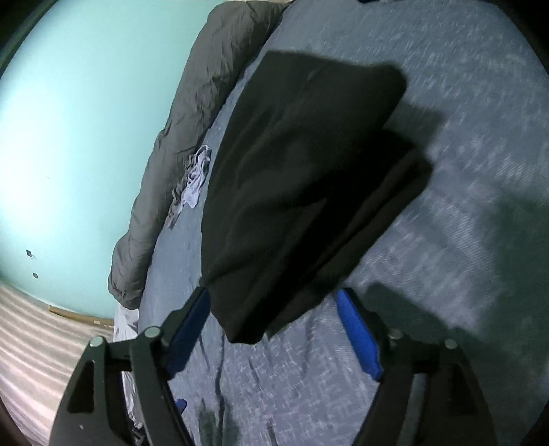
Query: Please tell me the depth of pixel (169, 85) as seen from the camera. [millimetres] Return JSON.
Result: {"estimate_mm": 760}
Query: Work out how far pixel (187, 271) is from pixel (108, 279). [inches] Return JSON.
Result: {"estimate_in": 43.2}
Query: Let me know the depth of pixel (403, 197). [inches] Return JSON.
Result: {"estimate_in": 4.9}
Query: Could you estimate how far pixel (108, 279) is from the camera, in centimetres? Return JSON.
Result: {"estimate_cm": 107.5}
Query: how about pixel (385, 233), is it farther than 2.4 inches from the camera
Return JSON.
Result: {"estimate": true}
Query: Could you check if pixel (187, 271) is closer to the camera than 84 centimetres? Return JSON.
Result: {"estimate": true}
